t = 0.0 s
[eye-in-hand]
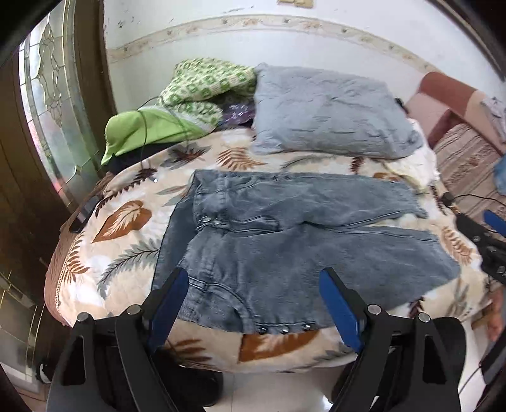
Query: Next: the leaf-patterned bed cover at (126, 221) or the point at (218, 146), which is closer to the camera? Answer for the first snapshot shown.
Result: The leaf-patterned bed cover at (126, 221).
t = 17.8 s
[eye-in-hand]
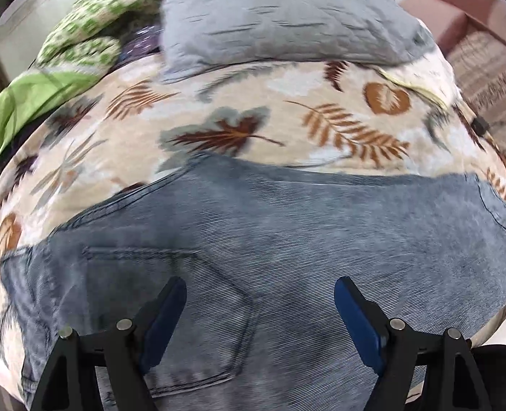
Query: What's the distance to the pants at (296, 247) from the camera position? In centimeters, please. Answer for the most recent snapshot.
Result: 17.0 cm.
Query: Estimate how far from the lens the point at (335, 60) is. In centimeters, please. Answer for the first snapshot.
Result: 68.0 cm.
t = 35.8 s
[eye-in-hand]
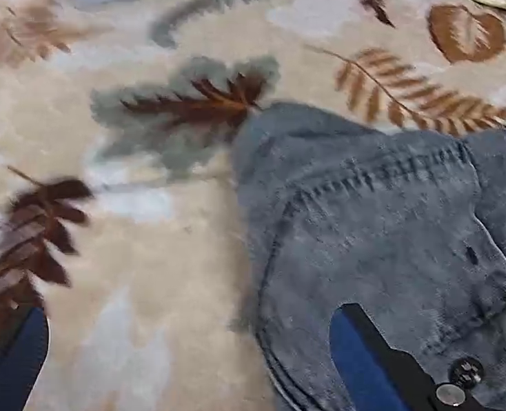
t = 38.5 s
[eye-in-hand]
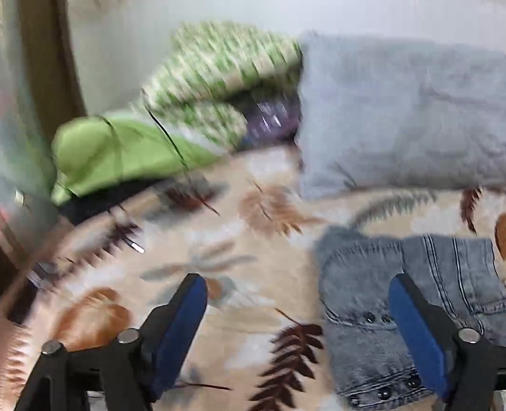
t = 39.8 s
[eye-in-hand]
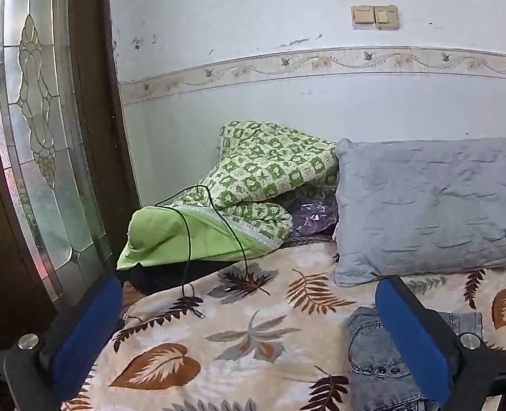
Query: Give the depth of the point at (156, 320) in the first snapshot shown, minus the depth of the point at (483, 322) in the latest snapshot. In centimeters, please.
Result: -38.2 cm.
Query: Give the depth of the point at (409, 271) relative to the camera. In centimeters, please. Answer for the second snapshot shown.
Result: 15.0 cm.
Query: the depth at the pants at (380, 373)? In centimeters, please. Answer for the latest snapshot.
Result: 37.2 cm.
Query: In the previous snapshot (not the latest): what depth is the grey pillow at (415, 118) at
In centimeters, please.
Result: 47.4 cm.
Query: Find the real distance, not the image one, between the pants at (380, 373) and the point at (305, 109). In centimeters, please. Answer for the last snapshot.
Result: 88.5 cm.
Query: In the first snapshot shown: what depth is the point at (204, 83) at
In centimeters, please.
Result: 55.0 cm.
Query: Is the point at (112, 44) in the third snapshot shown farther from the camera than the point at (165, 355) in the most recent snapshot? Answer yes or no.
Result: No.
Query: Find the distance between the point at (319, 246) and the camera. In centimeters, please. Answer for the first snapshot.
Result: 33.2 cm.
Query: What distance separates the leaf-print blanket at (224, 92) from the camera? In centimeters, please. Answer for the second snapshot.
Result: 32.7 cm.
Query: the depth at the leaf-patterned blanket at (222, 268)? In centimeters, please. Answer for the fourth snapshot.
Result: 41.8 cm.
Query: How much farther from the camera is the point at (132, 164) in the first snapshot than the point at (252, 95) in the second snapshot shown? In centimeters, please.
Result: 17.6 cm.
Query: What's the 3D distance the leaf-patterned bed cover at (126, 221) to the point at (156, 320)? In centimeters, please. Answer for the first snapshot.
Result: 38.9 cm.
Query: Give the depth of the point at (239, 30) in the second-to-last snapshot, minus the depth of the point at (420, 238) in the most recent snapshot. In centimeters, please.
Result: 9.2 cm.
